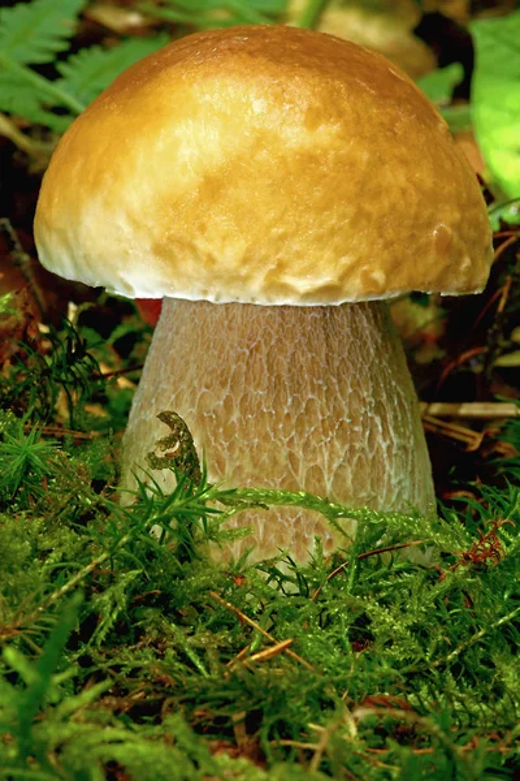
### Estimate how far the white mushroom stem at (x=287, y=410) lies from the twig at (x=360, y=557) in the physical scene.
About 39 mm

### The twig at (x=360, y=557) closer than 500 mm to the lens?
Yes

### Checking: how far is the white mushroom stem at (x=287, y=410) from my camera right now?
About 276 mm

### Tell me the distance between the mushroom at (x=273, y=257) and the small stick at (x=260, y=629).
About 77 mm

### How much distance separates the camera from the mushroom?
About 241 mm

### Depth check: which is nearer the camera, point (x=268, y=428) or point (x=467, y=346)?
Point (x=268, y=428)

